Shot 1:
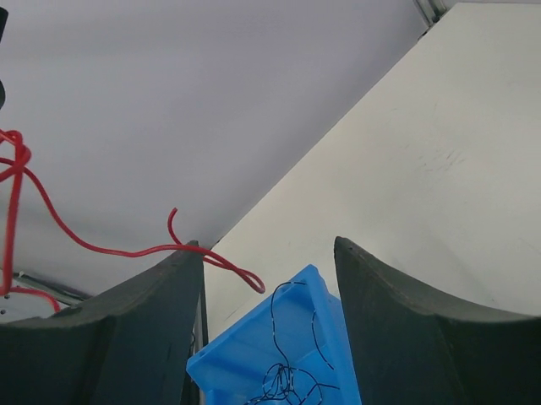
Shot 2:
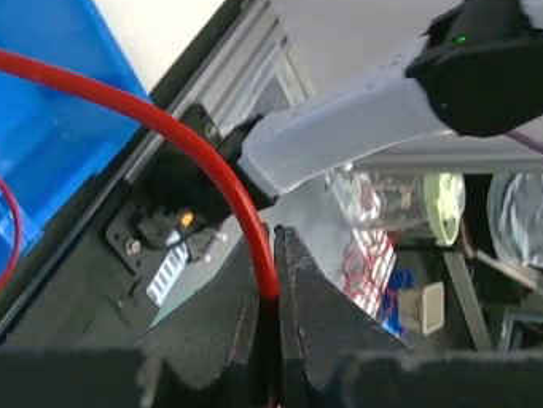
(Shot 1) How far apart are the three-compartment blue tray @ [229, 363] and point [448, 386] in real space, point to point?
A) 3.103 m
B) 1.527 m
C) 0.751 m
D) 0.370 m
D)
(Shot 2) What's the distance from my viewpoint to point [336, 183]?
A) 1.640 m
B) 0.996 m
B)
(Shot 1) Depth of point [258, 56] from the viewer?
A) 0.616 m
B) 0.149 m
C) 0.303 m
A)
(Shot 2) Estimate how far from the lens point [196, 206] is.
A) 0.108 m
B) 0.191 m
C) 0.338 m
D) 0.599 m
D)
